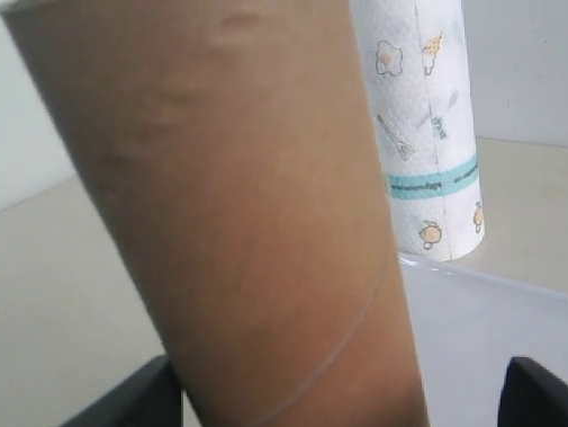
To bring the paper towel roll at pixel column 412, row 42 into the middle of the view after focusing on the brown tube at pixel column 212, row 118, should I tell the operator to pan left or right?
right
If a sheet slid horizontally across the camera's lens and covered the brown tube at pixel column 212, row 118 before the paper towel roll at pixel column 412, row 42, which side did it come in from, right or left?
left
